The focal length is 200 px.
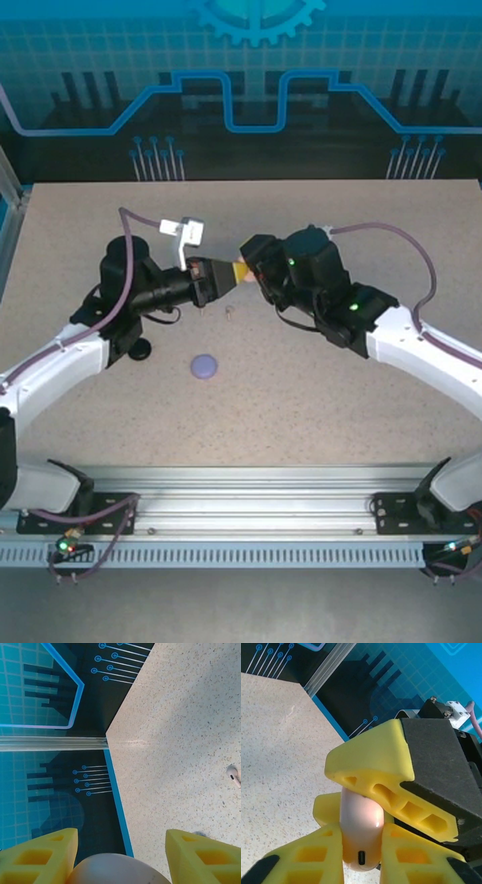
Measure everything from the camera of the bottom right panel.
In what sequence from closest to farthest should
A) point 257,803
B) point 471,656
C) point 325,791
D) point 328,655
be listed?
point 257,803
point 325,791
point 471,656
point 328,655

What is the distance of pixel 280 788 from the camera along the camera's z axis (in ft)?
1.319

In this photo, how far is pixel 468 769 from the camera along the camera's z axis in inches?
3.12

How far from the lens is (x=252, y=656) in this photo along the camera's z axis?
1.703 feet

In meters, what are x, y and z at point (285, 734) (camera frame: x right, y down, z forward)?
(-0.202, -0.078, 0.515)

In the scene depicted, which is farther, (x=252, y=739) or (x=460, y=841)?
(x=252, y=739)

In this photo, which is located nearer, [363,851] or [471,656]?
[363,851]

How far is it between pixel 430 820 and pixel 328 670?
776 millimetres

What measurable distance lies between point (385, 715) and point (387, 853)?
0.688m

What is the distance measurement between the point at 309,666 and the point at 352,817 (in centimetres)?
74.7

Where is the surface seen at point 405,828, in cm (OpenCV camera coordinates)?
(3.1, 4.6, 13.8)

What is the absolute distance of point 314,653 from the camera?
0.664 m

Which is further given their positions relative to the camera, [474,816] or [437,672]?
[437,672]

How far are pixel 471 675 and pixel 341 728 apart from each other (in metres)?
0.482

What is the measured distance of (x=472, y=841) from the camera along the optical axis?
83 mm

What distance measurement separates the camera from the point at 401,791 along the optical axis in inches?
2.92

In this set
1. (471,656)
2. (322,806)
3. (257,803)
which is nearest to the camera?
(322,806)

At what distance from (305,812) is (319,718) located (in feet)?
1.285

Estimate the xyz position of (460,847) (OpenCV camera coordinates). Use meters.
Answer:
(0.052, 0.044, 0.102)

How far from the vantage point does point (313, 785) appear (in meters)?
0.477

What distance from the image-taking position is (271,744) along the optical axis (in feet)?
1.500

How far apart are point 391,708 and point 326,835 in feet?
2.214

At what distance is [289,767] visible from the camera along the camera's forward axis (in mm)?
457
